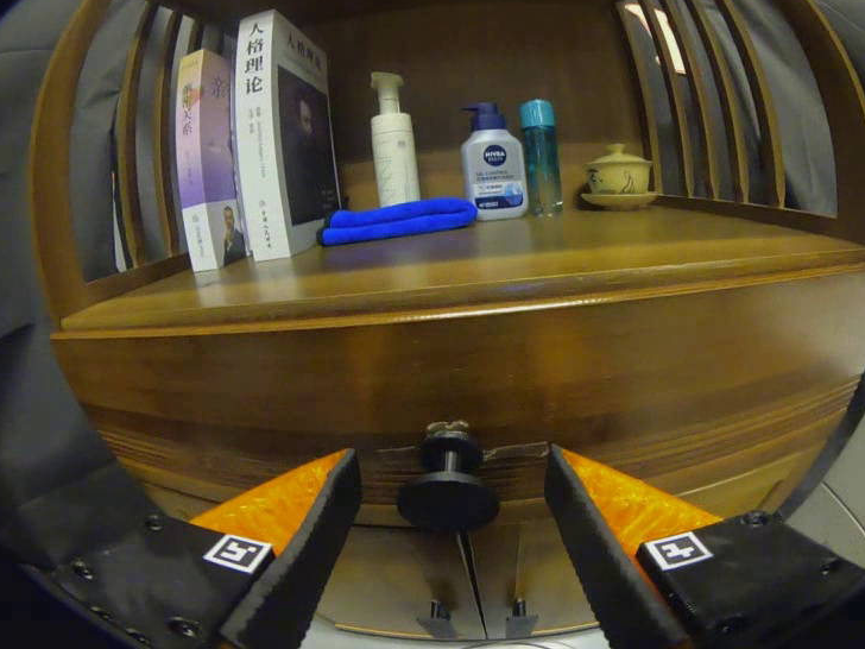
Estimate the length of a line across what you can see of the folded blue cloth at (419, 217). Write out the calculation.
Real size: about 13.3 cm
Edge pixels: (324, 230), (475, 210)
Size in pixels = sqrt((475 - 324)^2 + (230 - 210)^2) = 152 px
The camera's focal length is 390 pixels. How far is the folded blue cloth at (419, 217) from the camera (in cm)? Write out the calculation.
Distance from the camera = focal length * real size / size in pixels = 390 * 13.3 / 152 = 34.1 cm
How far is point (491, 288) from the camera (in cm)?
15.2
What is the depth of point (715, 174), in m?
0.307
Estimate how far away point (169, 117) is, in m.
0.261
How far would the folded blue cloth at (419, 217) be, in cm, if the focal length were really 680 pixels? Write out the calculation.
Distance from the camera = focal length * real size / size in pixels = 680 * 13.3 / 152 = 59.5 cm
